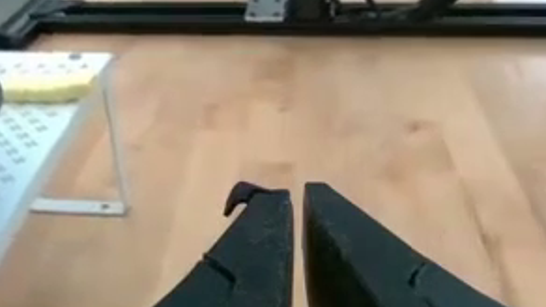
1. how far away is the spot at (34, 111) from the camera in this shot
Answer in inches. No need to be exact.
14
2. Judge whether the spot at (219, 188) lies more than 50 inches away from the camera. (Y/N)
N.
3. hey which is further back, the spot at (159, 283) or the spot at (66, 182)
spot at (66, 182)
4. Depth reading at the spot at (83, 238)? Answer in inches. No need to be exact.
18
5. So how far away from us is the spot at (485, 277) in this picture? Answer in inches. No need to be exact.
17
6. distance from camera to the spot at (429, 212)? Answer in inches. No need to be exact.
19
